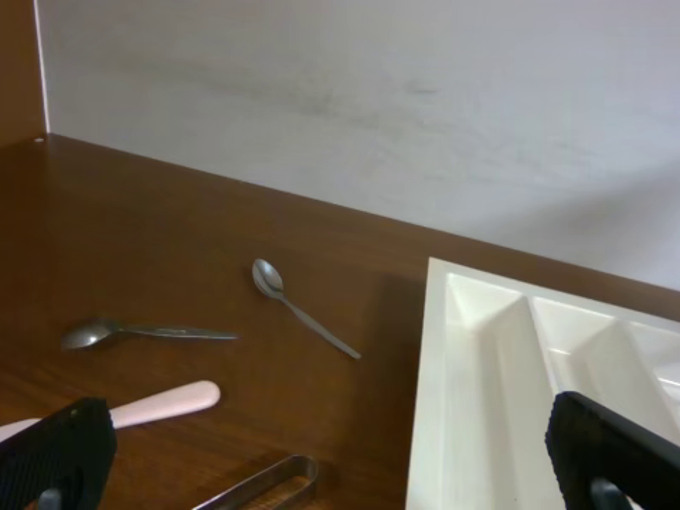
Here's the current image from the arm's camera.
If the steel spoon seen at (268, 281) had been mistakenly moved to exactly where the slim silver utensil seen at (98, 327) is, which way would it need to go back in the image, right or left? Answer: right
If you rotated the image a half turn, which side of the slim silver utensil seen at (98, 327) would the steel spoon seen at (268, 281) be on, right or left? Answer: left
